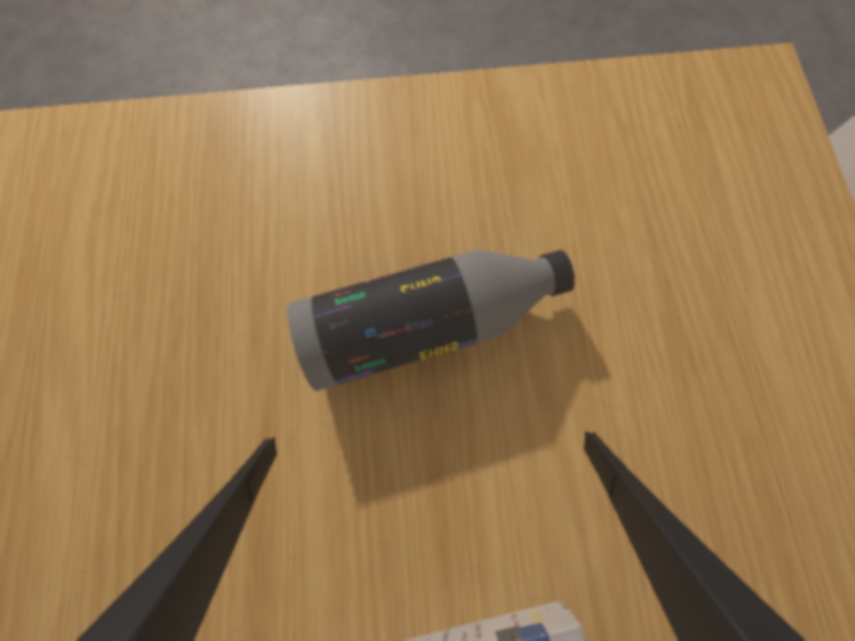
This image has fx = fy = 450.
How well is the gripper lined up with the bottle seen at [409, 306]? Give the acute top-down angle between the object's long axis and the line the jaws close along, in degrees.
approx. 16 degrees
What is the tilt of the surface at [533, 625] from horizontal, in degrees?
approx. 90 degrees
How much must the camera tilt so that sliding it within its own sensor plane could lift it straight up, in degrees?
approx. 74 degrees
